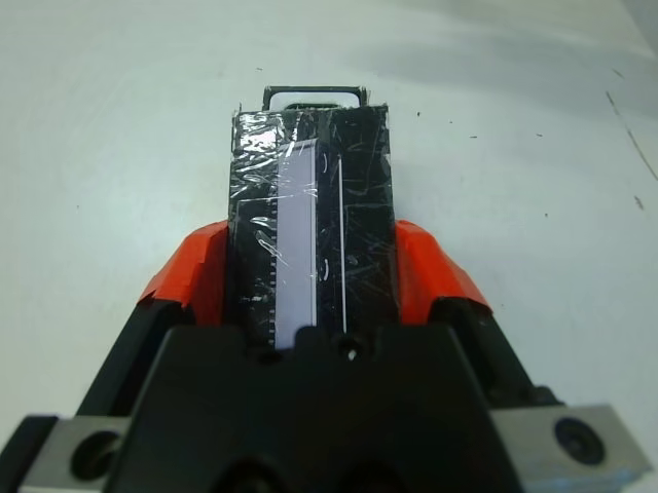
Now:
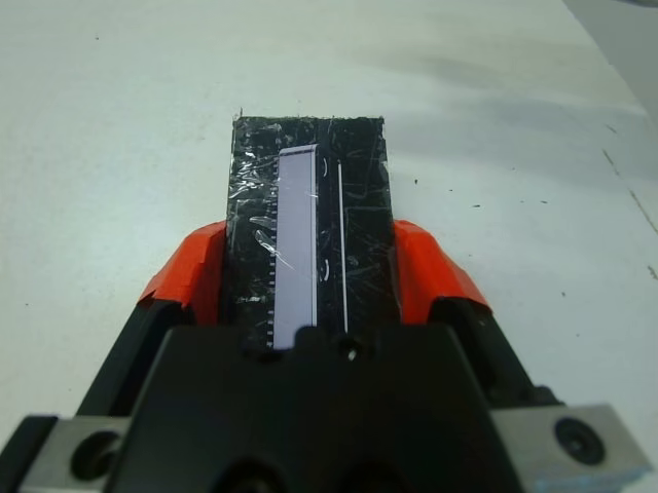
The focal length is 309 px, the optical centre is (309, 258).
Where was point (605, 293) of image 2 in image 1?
[582, 212]
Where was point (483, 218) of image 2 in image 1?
[473, 144]
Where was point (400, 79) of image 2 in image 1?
[409, 19]
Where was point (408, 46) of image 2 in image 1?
out of view
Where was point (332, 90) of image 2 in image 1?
[342, 30]
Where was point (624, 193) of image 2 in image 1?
[619, 127]
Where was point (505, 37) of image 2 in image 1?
out of view
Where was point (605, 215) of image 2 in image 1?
[595, 145]
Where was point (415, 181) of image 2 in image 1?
[413, 111]
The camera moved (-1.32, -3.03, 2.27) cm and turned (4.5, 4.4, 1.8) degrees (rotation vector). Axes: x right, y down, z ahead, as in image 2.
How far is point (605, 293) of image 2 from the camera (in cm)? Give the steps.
Match in image 1: (582, 212)
Lens distortion: small
Without the rotation = (582, 212) rotated by (-4.5, -4.4, -1.8) degrees = (539, 231)
Shift in x = 539 - 605 = -66 px
Pixels from centre = 539 - 309 = 230 px
Depth = (focal length * move right - pixels from centre * move ahead) / shift = (309 * (-1.32) - 230 * 2.27) / (-66) = (-407.88 - 522.1) / (-66) = -929.98 / (-66) = 14.1 cm
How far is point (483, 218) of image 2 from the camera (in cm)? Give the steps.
Match in image 1: (473, 144)
Lens distortion: small
Without the rotation = (473, 144) rotated by (-4.5, -4.4, -1.8) degrees = (437, 170)
Shift in y = 170 - 218 = -48 px
Pixels from centre = 170 - 258 = -88 px
Depth = (focal length * move down - pixels from centre * move ahead) / shift = (309 * (-3.03) - (-88) * 2.27) / (-48) = (-936.27 - (-199.76)) / (-48) = -736.51 / (-48) = 15.3 cm
